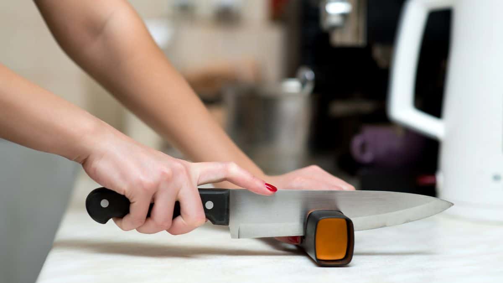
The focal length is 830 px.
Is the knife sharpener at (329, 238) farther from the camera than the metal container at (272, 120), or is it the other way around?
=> metal container
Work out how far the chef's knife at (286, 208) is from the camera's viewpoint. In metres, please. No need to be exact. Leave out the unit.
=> 0.76
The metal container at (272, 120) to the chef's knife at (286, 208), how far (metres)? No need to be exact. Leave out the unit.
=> 0.60
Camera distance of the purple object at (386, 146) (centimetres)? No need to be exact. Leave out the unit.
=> 115
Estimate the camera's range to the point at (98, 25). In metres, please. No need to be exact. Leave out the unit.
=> 0.90
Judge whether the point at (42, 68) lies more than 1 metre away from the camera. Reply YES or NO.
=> YES
